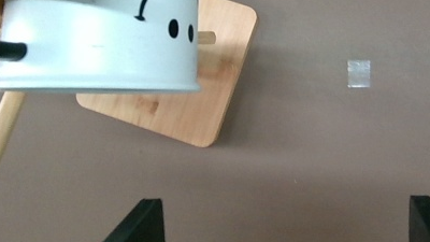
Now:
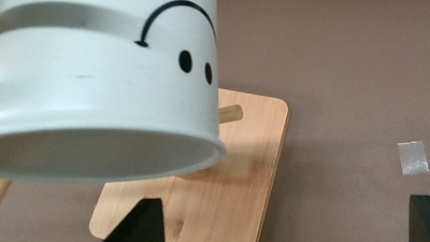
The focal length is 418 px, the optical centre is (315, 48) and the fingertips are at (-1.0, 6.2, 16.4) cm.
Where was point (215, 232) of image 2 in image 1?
[185, 114]
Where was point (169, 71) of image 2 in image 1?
[160, 39]
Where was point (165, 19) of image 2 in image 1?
out of view
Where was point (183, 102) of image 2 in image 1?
[171, 62]
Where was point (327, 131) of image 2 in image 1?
[289, 40]
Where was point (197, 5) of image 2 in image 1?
out of view
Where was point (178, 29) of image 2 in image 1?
[169, 1]
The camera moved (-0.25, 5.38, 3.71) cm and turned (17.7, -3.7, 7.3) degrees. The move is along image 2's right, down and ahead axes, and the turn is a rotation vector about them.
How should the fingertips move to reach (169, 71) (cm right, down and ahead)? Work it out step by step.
Same point in image 1: (160, 39)
Lens distortion: small
Corrected for the turn = (160, 39) rotated by (-17.7, 3.7, -7.3) degrees = (192, 189)
Parallax in y = 189 − 71 = 118 px
Pixels from centre = 189 − 48 = 141 px
Depth = (focal length × move down − pixels from centre × move ahead) / parallax = (418 × 5.38 − 141 × 3.71) / 118 = (2248.84 − 523.11) / 118 = 1725.73 / 118 = 14.6 cm
Right of the camera = (x − centre x) × depth / focal length = (169 − 315) × 14.6 / 418 = -5.1 cm
Down from the camera = (y − centre y) × depth / focal length = (71 − 48) × 14.6 / 418 = 0.8 cm
Offset = (right, down, depth) − fingertips = (-5.1, 0.8, 14.6) − (-1.0, 6.2, 16.4) = (-4.1, -5.4, -1.8) cm
Between the fingers? no
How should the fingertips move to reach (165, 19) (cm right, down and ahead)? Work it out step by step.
Same point in image 1: out of view, so can't triangulate
Depth ≈ 15.4 cm
Right of the camera = (x − centre x) × depth / focal length = (165 − 315) × 15.4 / 418 = -5.5 cm
Down from the camera = (y − centre y) × depth / focal length = (19 − 48) × 15.4 / 418 = -1.1 cm
Offset = (right, down, depth) − fingertips = (-5.5, -1.1, 15.4) − (-1.0, 6.2, 16.4) = (-4.5, -7.3, -1.0) cm
Between the fingers? no
